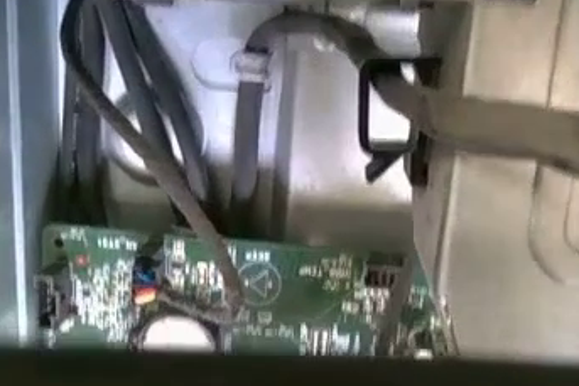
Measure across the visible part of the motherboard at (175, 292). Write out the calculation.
Actual size ≈ 9.5 cm
Endpoints: (36, 283), (386, 308)
Size in the image = √((386 − 36)² + (308 − 283)²) = 351 px
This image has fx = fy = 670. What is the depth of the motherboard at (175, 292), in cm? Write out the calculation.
Distance = focal length × actual size / size in the image = 670 × 9.5 / 351 = 18.1 cm
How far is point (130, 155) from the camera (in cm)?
18.8
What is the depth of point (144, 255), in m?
0.179
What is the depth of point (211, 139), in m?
0.187
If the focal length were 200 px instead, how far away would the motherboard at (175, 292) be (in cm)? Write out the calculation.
Distance = focal length × actual size / size in the image = 200 × 9.5 / 351 = 5.4 cm
